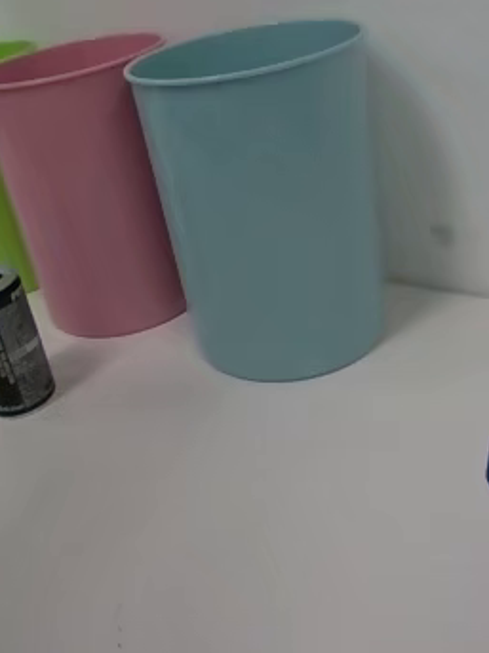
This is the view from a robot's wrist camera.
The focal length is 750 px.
[request] Could you estimate how far pixel 442,301 is from the camera?
[reply] 592 millimeters
[request] What's the range from the camera to pixel 480,364?
[reply] 518 millimeters
[request] If I'm looking through this camera, how far away is pixel 168,619?
[reply] 385 millimeters
